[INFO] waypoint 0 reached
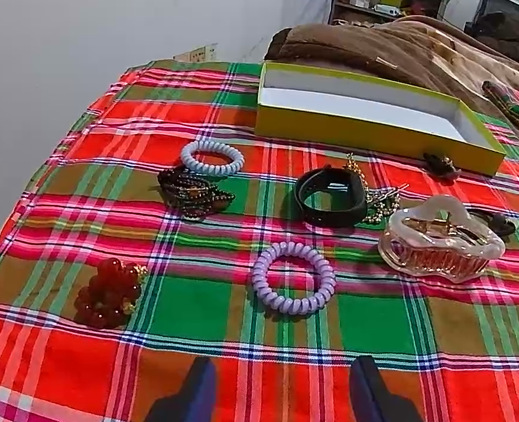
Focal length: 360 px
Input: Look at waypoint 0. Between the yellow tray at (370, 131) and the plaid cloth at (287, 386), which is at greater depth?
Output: the yellow tray
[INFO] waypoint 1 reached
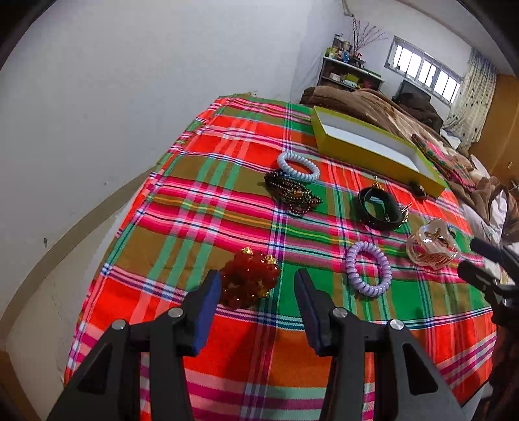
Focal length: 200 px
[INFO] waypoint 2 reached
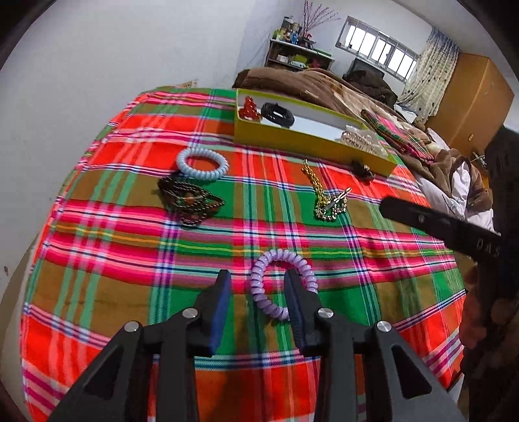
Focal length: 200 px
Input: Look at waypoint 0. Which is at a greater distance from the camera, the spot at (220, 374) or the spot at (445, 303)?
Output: The spot at (445, 303), it's more distant.
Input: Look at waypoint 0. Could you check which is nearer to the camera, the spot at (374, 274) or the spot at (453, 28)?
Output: The spot at (374, 274) is closer to the camera.
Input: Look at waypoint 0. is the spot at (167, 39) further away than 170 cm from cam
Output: no
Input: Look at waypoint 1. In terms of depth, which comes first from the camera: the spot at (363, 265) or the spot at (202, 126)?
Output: the spot at (363, 265)
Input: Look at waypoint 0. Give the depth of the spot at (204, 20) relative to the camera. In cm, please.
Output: The depth is 123.4 cm.
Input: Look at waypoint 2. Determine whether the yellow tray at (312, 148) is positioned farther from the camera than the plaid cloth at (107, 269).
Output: yes
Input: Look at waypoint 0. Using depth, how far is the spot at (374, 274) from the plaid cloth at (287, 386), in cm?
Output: Estimated: 9.9 cm.
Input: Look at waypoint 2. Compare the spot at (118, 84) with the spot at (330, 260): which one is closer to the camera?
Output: Closer: the spot at (330, 260)
